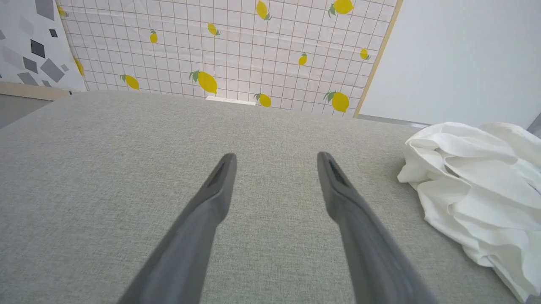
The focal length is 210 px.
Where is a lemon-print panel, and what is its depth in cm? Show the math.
Position in the image: (236, 51)
Endpoints: (76, 58), (376, 58)
Apparent span = 376 - 76 = 300 px
Physical span: about 125.1 cm
Depth = focal length * physical span / apparent span = 210 * 125.1 / 300 = 87.6 cm
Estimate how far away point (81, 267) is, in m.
0.147
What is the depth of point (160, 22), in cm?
76.3
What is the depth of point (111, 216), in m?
0.181
